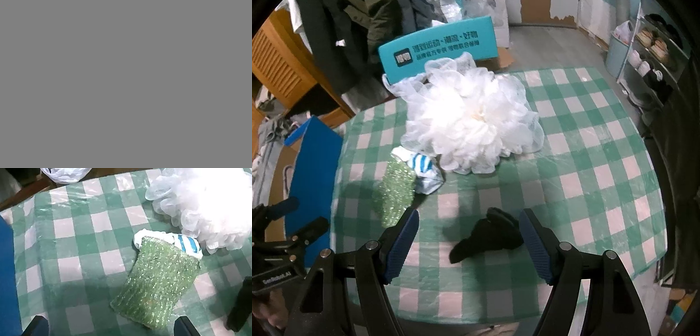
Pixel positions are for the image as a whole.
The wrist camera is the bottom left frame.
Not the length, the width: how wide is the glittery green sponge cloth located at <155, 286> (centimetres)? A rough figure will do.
7 centimetres.
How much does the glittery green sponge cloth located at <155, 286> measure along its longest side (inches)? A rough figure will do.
4 inches.
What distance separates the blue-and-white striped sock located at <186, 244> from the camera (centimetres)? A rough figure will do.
22 centimetres.
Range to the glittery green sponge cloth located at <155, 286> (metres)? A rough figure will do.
0.22 metres.
